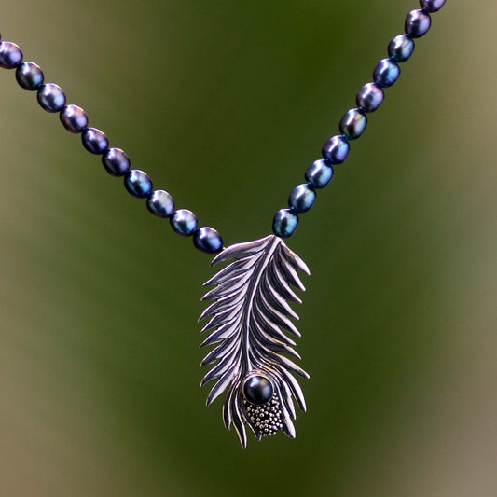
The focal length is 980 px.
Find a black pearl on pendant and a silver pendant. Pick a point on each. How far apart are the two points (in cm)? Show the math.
Black pearl on pendant: pixel (257, 390), depth ≈ 22.8 cm
Silver pendant: pixel (255, 338), depth ≈ 23.3 cm
Offset in the image plane ≈ 1.2 cm
Depth offset = 23.3 − 22.8 = 0.5 cm
Distance = √(offset in the image plane² + depth offset²) = √(1.2² + 0.5²) = 1.3 cm
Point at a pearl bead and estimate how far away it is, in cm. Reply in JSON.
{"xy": [284, 223], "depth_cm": 22.8}
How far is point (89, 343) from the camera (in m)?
0.238
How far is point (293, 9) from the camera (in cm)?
24.0
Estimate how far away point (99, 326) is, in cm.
23.9
